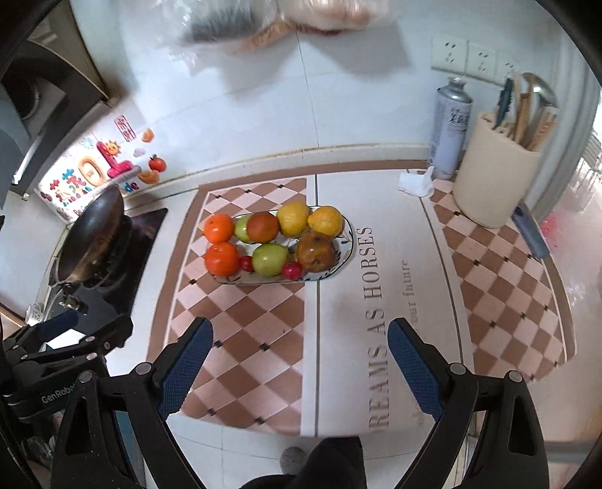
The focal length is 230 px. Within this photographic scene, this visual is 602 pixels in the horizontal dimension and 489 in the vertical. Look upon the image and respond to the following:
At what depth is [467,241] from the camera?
36.6 centimetres

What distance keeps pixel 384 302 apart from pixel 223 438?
1125mm

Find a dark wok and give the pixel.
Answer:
[92,233]

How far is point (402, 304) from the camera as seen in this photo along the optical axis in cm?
33.7

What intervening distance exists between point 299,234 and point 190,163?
393 mm

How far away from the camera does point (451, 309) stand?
1.023 ft

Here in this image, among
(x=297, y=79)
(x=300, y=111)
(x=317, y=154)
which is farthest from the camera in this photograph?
(x=317, y=154)

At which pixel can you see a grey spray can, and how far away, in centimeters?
(451, 124), 33.9 centimeters

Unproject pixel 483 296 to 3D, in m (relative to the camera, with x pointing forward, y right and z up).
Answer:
(0.305, 0.319, -0.073)

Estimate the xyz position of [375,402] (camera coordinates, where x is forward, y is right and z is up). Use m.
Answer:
(0.267, 0.107, -0.207)

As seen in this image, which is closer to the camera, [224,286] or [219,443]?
[224,286]

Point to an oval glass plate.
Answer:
[347, 246]

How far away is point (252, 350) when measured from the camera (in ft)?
1.124

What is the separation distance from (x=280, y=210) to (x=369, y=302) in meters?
0.216

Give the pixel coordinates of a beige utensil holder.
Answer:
[496, 176]

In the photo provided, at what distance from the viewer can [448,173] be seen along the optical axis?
442 mm

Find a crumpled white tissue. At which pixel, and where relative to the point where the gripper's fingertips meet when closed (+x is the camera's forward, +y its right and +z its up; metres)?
(418, 182), offset (0.321, 0.262, 0.196)

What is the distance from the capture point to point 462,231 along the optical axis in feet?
1.245

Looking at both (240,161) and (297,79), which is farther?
(240,161)

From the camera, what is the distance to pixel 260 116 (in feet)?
1.466

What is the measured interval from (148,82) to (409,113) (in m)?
0.598

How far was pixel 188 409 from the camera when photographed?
0.975 feet

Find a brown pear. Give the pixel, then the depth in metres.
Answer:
[315,251], 0.340 metres
